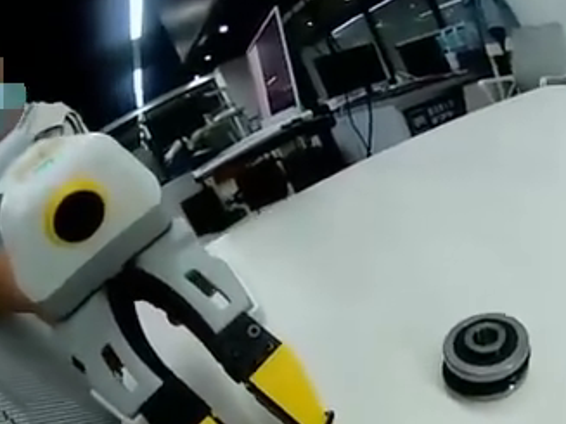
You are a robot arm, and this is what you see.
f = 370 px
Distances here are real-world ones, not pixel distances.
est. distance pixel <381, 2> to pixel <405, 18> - 35.0cm
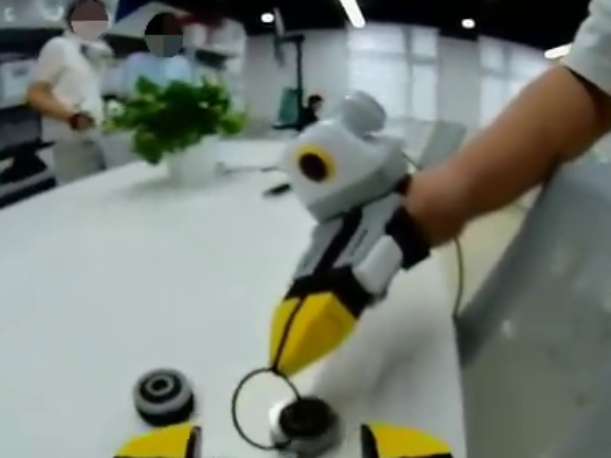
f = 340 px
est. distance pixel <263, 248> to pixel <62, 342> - 29.1cm
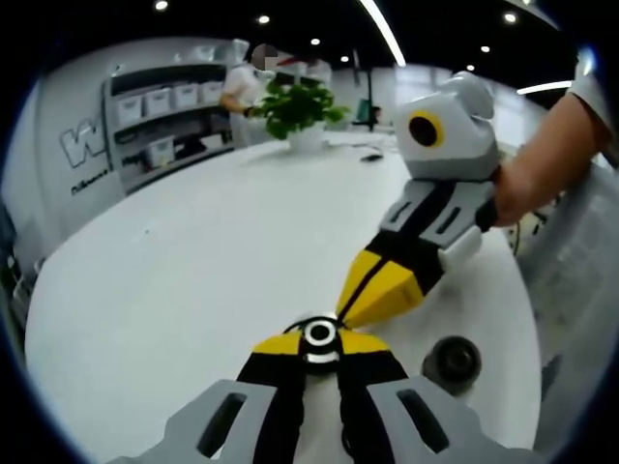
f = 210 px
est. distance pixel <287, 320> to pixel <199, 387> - 9.2cm
